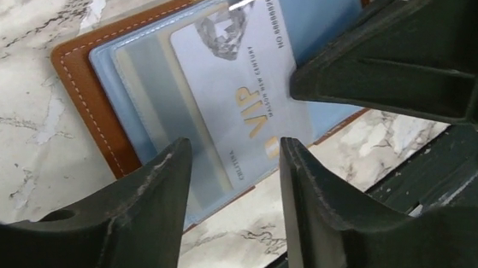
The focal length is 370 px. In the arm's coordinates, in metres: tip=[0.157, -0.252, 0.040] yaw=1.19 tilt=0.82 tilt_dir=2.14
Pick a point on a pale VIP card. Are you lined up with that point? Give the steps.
Pale VIP card: at (232, 48)
Where the gripper would land if lowered vertically: (212, 130)
Error right in the image ≈ 0.011 m
Error up in the image ≈ 0.037 m
Image right, in the arm's axes = (cos(yaw), sin(yaw)) = (cos(1.19), sin(1.19)) = (0.372, 0.928)
Image up, in the arm's axes = (-sin(yaw), cos(yaw)) = (-0.928, 0.372)
Move = error right · image right + error up · image up = 0.011 · (0.372, 0.928) + 0.037 · (-0.928, 0.372) = (-0.030, 0.024) m
New position = tip + move = (0.157, -0.252) + (-0.030, 0.024) = (0.127, -0.228) m
Length of the move = √((-0.030)² + 0.024²) = 0.038 m
Lined up (within 0.02 m)? 0.038 ≥ 0.02, so no
